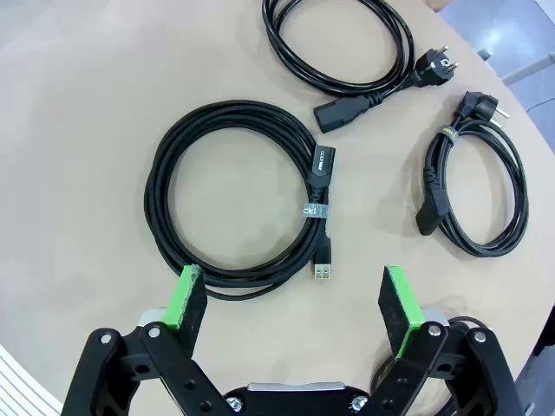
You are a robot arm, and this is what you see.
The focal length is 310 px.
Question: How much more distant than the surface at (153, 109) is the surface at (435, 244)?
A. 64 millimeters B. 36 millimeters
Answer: B

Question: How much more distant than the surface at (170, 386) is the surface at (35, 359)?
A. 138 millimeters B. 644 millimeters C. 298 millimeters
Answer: A

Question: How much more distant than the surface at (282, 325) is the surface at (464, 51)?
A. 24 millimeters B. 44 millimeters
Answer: B

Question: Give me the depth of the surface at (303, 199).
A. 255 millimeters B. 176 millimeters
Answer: A

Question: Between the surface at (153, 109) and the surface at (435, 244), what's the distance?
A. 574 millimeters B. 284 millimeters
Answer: B

